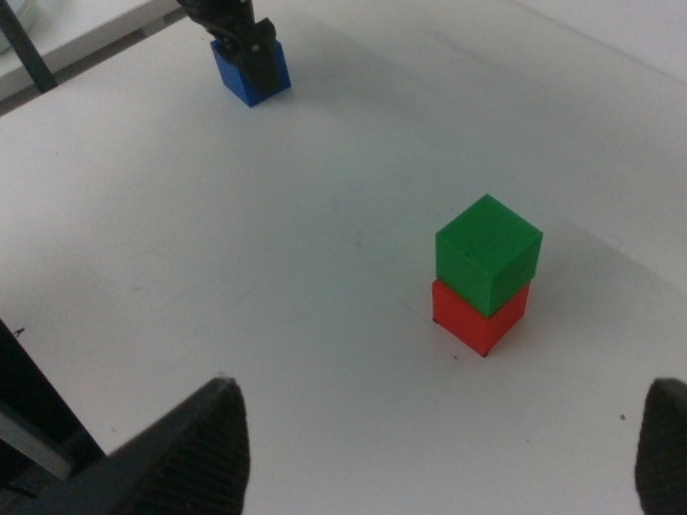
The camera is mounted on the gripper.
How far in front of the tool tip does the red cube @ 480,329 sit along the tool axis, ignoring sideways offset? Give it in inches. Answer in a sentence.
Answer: Depth-wise, along the approach, the red cube @ 480,329 lies in front of the fingers by 12.1 inches.
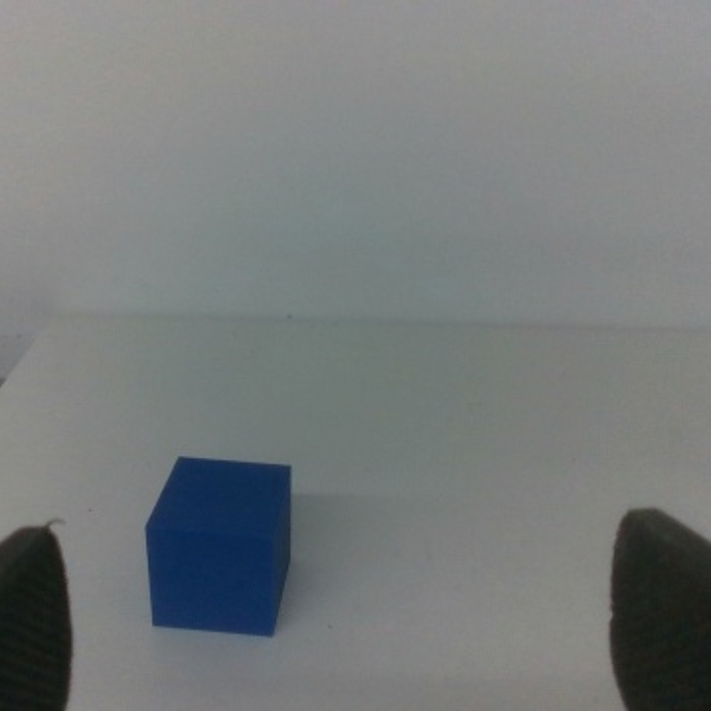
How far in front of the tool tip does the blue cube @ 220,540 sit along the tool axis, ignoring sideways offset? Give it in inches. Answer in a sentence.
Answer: Depth-wise, along the approach, the blue cube @ 220,540 lies in front of the fingers by 7.5 inches.
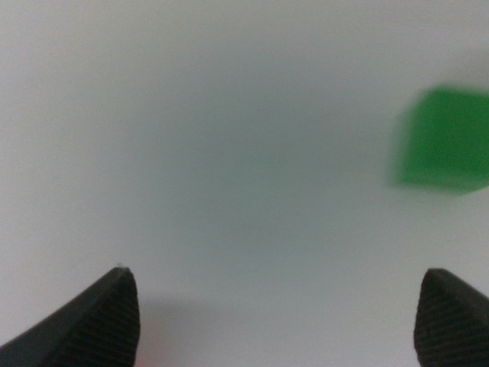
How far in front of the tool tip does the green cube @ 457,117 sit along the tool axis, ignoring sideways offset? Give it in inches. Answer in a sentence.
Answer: Depth-wise, along the approach, the green cube @ 457,117 lies in front of the fingers by 6.3 inches.
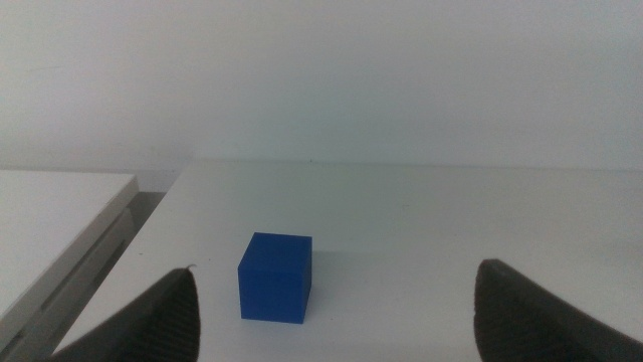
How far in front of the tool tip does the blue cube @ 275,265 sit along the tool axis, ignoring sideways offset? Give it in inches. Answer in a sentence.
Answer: Depth-wise, along the approach, the blue cube @ 275,265 lies in front of the fingers by 7.8 inches.
